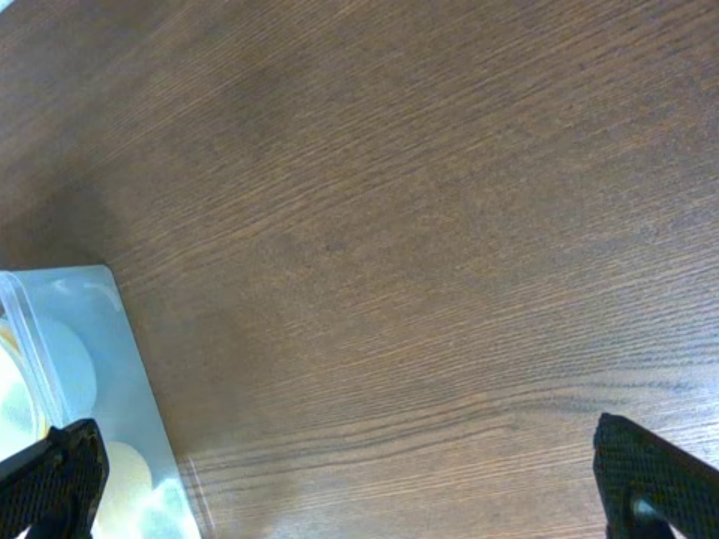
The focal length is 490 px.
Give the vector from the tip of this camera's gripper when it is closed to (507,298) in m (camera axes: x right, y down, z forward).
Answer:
(0.092, -0.017, 0.198)

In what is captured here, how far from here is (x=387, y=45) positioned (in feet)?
0.954

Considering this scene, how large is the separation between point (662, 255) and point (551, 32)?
13.5 centimetres

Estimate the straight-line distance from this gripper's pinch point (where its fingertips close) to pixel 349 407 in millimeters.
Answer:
246

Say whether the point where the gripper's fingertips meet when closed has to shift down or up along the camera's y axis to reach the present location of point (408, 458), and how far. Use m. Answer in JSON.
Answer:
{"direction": "down", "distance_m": 0.092}

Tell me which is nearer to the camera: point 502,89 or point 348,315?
point 502,89

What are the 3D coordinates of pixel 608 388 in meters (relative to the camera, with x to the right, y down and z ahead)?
(0.143, 0.068, 0.284)

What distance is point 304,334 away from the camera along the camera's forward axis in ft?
1.098

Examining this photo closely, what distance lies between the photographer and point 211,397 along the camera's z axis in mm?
364

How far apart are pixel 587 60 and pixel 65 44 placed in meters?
0.364

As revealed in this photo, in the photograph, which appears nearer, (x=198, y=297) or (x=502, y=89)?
(x=502, y=89)

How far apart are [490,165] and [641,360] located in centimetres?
13.8

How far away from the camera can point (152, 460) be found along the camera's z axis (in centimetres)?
36.6

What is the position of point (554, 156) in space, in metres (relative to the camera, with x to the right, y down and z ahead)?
(0.109, -0.063, 0.274)

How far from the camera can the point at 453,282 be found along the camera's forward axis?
0.986 feet

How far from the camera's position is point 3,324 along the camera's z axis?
329 millimetres

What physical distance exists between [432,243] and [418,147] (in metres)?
0.059

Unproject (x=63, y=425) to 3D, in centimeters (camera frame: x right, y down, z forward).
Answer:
(-18.5, 9.8, 29.4)

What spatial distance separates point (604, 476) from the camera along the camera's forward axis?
9.0 centimetres

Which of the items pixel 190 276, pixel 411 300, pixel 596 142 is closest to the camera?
pixel 596 142

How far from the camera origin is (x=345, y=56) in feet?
0.981

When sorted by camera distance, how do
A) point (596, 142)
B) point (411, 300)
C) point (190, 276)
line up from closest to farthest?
1. point (596, 142)
2. point (411, 300)
3. point (190, 276)

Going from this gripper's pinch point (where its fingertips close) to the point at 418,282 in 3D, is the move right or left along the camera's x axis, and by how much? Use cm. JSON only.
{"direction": "right", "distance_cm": 4.1}

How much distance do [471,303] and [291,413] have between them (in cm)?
15.1

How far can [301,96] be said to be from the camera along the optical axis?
311 millimetres

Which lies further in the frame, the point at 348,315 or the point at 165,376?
the point at 165,376

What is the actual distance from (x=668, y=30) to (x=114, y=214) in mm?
374
